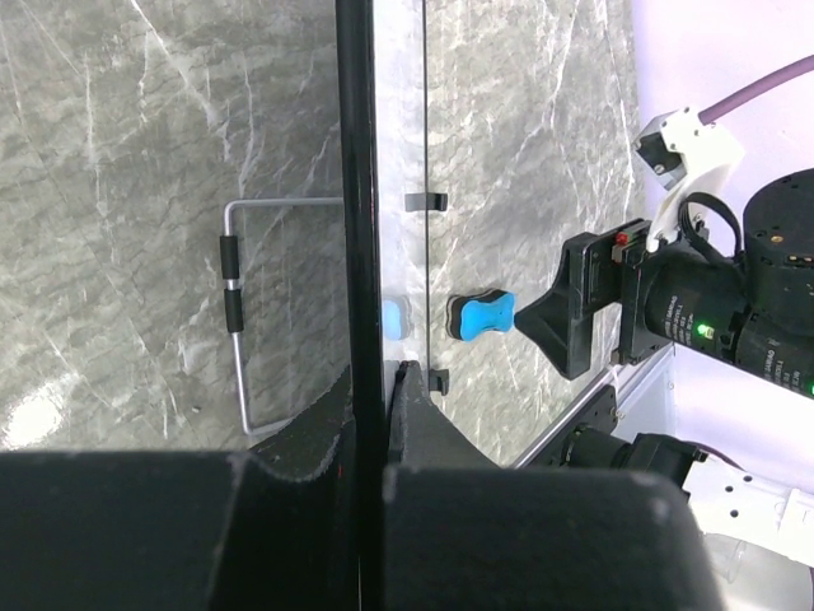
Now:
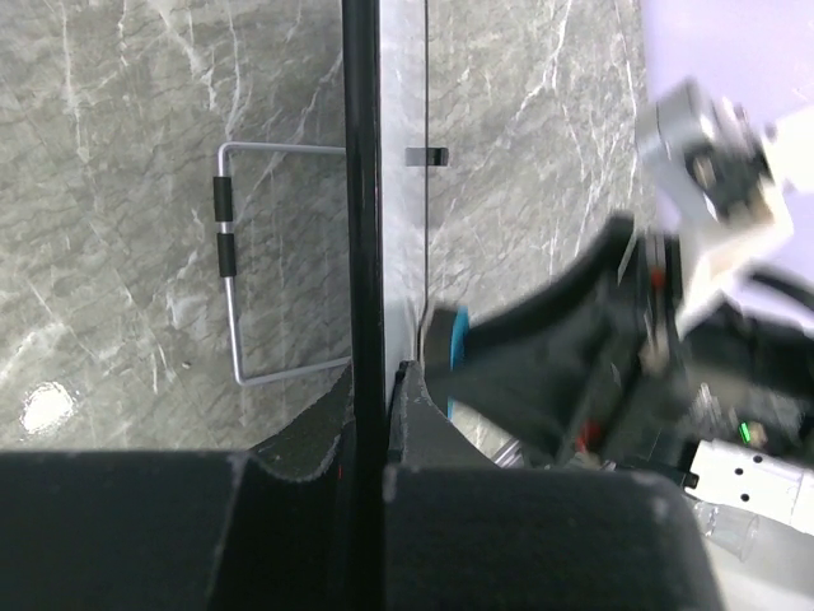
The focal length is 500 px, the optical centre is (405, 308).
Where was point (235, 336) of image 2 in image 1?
[243, 379]
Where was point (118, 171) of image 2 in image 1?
[135, 223]
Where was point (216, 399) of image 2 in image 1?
[224, 441]
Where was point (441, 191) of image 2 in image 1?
[444, 231]
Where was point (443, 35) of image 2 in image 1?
[447, 81]
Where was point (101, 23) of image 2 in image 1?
[122, 82]
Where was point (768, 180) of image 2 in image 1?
moved
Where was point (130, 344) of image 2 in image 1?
[142, 391]
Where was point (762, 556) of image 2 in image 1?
[749, 578]
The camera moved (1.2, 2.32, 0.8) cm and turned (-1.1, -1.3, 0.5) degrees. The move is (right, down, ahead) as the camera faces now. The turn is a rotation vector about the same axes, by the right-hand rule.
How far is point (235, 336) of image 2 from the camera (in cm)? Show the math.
Same point in image 1: (243, 379)
Lens distortion: small
Without the rotation = (243, 379) rotated by (1.1, 1.3, -0.5) degrees = (256, 370)
Shift in y = 370 - 336 = 34 px
Pixels from centre = 370 - 308 = 62 px
Depth = (focal length * move down - pixels from centre * move ahead) / shift = (500 * 2.32 - 62 * 0.8) / 34 = (1160 - 49.6) / 34 = 1110.4 / 34 = 32.7 cm
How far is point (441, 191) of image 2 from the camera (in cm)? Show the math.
Same point in image 1: (444, 231)
Lens distortion: small
Without the rotation = (444, 231) rotated by (1.1, 1.3, -0.5) degrees = (455, 221)
Shift in y = 221 - 191 = 30 px
Pixels from centre = 221 - 308 = -87 px
Depth = (focal length * move down - pixels from centre * move ahead) / shift = (500 * 2.32 - (-87) * 0.8) / 30 = (1160 - (-69.6)) / 30 = 1229.6 / 30 = 41.0 cm
